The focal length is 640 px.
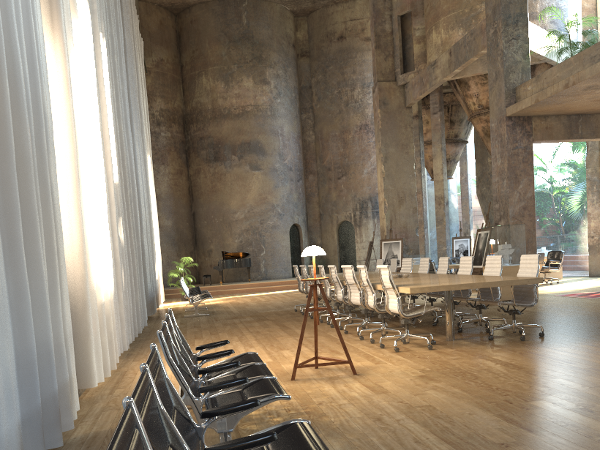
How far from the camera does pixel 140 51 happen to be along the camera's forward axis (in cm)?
2090

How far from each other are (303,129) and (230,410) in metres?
26.7

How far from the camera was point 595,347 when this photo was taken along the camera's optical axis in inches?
266

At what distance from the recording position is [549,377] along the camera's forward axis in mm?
5406

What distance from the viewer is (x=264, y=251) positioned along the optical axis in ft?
87.0

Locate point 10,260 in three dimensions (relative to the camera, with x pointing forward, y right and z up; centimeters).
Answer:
(359, -161, -20)

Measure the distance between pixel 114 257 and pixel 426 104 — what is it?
16242 mm

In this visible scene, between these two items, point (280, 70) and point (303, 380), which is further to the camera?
point (280, 70)

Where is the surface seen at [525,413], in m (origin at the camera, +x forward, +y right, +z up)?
(4.30, 1.55, -1.29)

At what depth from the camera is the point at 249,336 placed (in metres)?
9.97

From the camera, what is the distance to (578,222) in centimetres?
3873

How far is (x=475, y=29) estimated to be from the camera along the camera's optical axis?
16047 mm

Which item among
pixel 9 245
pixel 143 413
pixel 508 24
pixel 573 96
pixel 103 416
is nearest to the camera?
pixel 143 413

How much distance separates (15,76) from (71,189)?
7.04 feet

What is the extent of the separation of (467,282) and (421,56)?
1437 centimetres

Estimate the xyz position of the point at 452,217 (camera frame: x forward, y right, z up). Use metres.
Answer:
(43.99, 10.34, 0.46)

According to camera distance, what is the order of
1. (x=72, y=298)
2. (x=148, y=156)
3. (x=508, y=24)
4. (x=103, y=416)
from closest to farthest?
(x=103, y=416)
(x=72, y=298)
(x=508, y=24)
(x=148, y=156)

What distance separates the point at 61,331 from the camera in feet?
14.6

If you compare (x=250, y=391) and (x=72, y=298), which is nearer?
(x=250, y=391)

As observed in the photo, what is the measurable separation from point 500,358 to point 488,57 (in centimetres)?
990

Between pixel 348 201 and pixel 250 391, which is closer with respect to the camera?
pixel 250 391

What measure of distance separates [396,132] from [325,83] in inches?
328

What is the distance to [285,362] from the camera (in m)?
7.17
